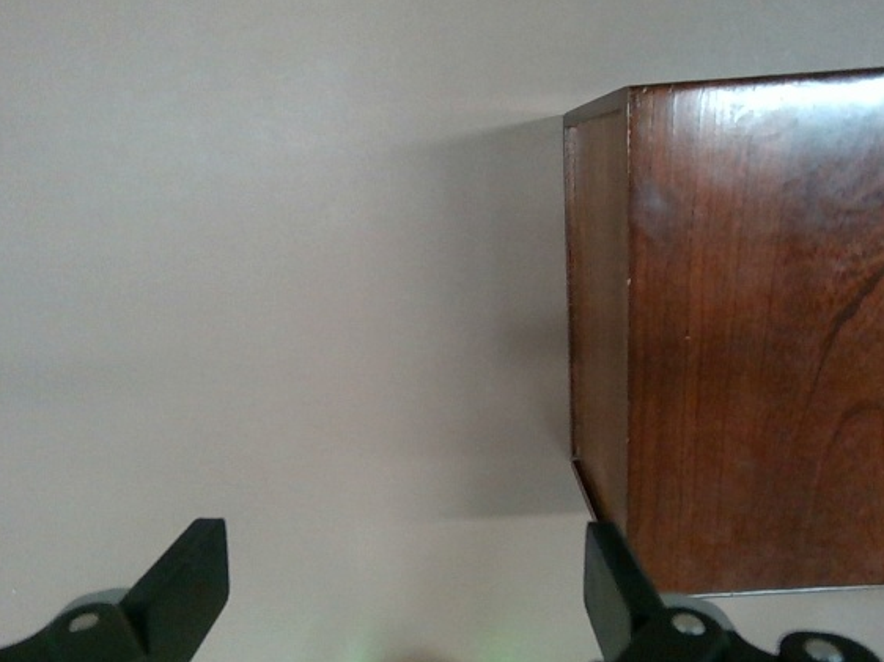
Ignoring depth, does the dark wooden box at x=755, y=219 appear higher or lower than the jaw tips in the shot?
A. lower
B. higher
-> B.
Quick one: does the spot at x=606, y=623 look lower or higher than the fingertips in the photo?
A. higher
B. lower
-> B.
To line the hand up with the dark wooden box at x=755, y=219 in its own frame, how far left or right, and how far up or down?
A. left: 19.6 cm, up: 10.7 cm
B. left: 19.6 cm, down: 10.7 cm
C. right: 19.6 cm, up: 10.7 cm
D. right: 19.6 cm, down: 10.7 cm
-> C.
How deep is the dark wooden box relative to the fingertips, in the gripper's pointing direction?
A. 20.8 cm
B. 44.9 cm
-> A.
